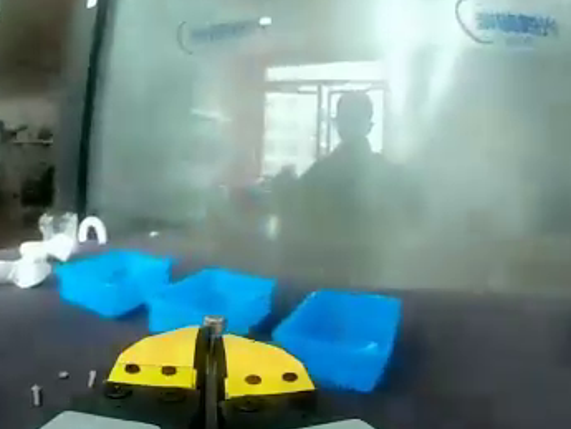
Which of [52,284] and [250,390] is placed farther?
[52,284]

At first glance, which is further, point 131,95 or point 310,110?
point 131,95

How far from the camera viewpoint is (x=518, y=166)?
56.4 centimetres

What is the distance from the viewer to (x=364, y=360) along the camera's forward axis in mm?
312

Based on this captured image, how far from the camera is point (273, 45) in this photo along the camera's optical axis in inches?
26.80

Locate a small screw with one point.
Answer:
(214,323)

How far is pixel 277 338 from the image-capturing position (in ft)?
1.12

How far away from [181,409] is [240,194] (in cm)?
68.9

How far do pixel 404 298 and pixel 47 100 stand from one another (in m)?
1.28

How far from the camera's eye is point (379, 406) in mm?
290

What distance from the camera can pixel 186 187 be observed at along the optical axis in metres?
0.79

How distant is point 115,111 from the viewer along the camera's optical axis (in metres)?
0.83

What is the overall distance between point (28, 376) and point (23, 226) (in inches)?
50.87

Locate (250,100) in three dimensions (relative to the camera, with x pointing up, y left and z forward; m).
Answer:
(0.240, 0.070, 0.712)

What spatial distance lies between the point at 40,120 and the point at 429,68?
4.191 feet

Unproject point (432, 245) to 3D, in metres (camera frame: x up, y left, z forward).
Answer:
(-0.066, -0.284, 0.635)

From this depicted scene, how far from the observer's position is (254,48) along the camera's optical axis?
0.69 m

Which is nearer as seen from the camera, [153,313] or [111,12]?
[153,313]
